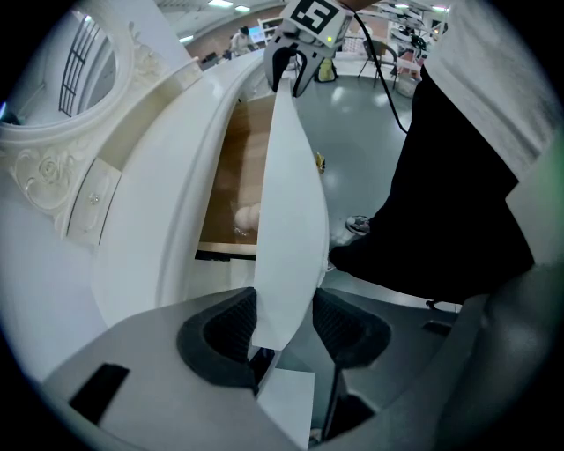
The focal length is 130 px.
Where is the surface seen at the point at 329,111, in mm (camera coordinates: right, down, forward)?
(476, -1179, 1128)

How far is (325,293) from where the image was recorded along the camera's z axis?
0.259ft

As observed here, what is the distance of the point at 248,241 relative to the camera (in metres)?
0.211

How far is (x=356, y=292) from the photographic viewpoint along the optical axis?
71.9cm

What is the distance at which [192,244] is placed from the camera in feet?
0.307

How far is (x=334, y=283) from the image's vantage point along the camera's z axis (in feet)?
2.468

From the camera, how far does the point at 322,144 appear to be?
3.301 feet

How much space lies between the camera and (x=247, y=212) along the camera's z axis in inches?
6.22

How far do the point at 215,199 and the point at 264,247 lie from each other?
0.697 ft

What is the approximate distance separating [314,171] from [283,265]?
7.4 centimetres

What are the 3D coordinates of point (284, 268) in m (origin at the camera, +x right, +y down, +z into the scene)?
(0.000, 0.032, 0.089)

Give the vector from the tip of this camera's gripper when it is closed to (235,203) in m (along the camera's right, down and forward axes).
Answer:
(-0.099, -0.090, 0.130)

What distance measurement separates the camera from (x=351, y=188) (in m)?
0.870

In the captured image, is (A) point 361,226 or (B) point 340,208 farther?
(B) point 340,208

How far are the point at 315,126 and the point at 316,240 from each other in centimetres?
137.7

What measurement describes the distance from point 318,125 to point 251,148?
116.7 centimetres

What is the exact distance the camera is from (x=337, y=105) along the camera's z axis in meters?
1.153

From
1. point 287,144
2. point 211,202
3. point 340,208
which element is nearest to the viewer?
point 287,144

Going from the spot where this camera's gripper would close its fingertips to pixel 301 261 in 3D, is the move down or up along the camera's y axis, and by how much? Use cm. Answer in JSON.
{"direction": "up", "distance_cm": 2.7}

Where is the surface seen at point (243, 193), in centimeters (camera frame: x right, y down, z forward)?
(-7.7, -5.5, 24.4)

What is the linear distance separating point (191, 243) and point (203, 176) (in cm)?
5.7

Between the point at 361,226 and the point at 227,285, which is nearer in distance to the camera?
the point at 227,285

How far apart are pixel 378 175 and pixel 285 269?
1126mm

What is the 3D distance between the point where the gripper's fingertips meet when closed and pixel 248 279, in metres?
0.138

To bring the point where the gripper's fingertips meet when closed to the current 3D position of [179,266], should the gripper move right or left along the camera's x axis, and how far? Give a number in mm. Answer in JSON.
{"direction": "left", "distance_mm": 86}

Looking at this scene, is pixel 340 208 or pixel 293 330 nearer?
pixel 293 330

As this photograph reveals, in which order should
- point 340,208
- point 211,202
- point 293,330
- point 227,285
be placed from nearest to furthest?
point 293,330 < point 227,285 < point 211,202 < point 340,208
